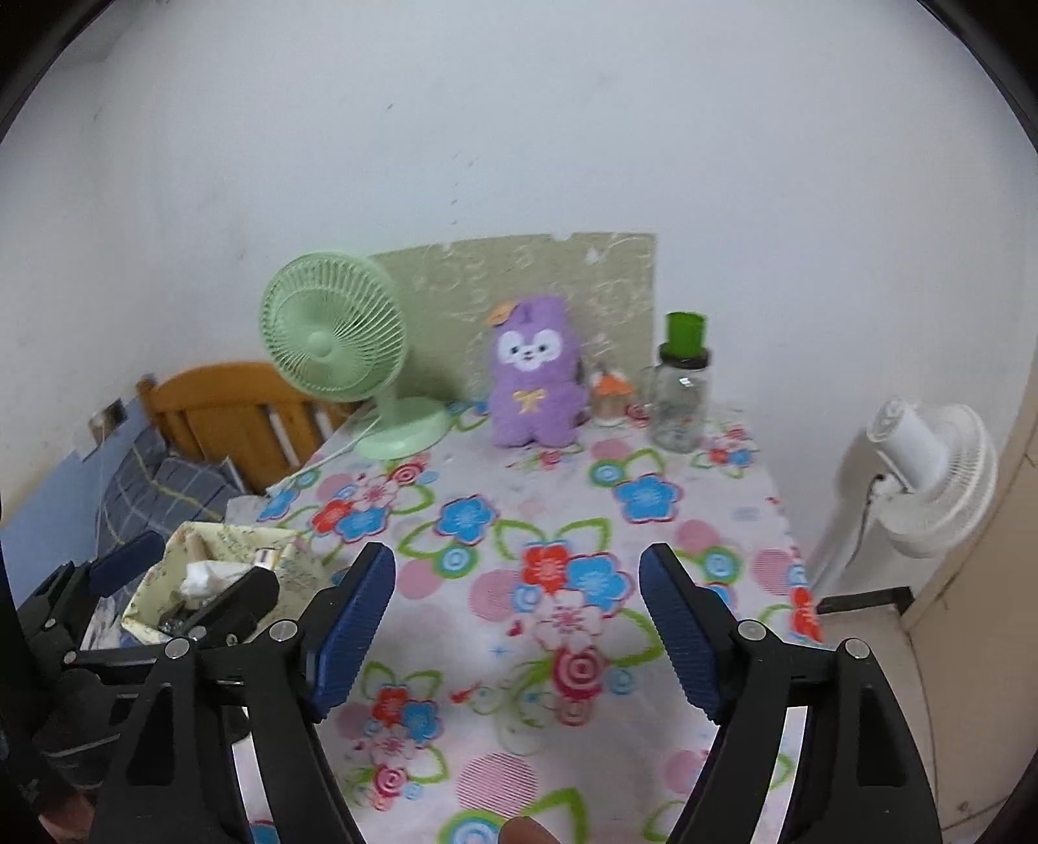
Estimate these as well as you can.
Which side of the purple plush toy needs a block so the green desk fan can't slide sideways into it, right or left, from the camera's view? left
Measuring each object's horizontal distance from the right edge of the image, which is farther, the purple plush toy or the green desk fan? the green desk fan
